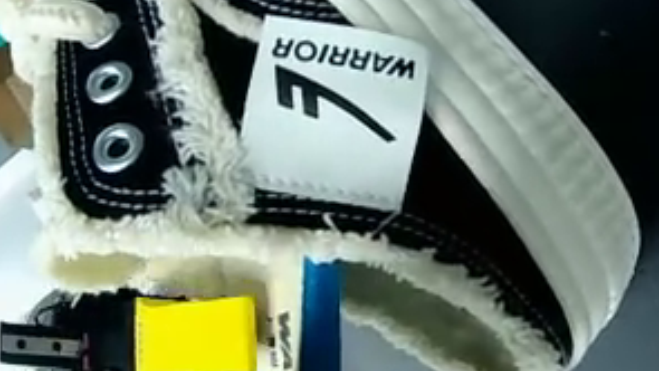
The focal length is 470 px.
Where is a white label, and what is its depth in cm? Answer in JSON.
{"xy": [331, 126], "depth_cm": 8.5}
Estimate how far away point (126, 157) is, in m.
0.09
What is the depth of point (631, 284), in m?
0.11
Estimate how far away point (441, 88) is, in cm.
8.8
